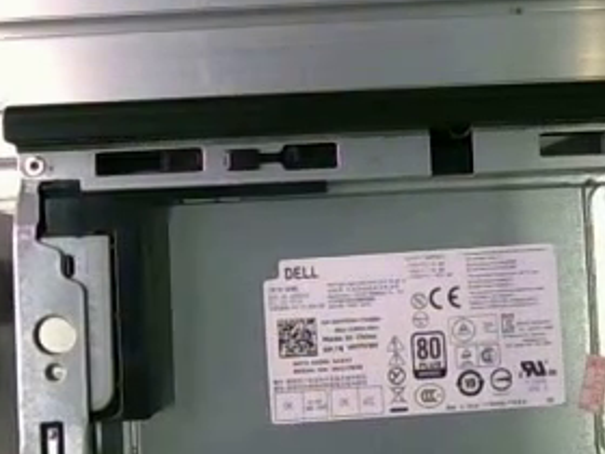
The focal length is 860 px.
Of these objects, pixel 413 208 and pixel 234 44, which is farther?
pixel 234 44

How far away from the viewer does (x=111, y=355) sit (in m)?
0.209

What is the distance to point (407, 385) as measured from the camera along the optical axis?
222 millimetres

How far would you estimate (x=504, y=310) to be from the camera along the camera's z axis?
0.730ft

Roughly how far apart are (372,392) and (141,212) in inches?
2.96

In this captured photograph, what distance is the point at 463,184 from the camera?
0.222 metres

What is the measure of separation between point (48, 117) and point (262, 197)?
57 mm

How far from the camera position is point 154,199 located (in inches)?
8.61

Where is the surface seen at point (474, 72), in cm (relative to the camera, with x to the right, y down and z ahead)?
(7.8, -7.0, 38.7)

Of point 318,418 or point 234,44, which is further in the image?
point 234,44

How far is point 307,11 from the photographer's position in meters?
0.388

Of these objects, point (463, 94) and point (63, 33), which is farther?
point (63, 33)

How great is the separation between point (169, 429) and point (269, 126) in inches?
3.22

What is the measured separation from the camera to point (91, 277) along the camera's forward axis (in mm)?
210

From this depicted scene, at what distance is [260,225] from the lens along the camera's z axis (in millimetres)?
223

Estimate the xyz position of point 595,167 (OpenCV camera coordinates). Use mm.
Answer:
(74, -15, 216)

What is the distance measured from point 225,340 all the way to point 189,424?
24mm

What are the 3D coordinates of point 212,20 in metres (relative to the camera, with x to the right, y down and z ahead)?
(-0.040, -0.093, 0.387)

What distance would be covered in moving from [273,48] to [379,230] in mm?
186

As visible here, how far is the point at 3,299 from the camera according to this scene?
0.369 meters

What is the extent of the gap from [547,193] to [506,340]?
4.0cm
